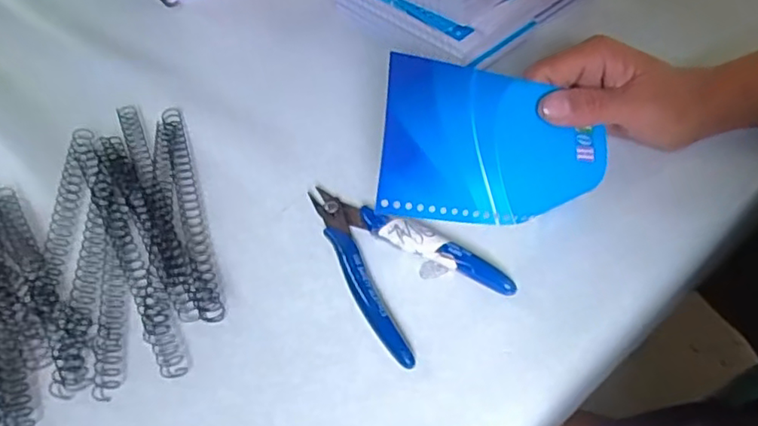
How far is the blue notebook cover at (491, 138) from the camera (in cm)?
31.0
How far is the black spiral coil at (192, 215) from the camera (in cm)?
34.7
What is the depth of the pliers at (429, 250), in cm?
31.9
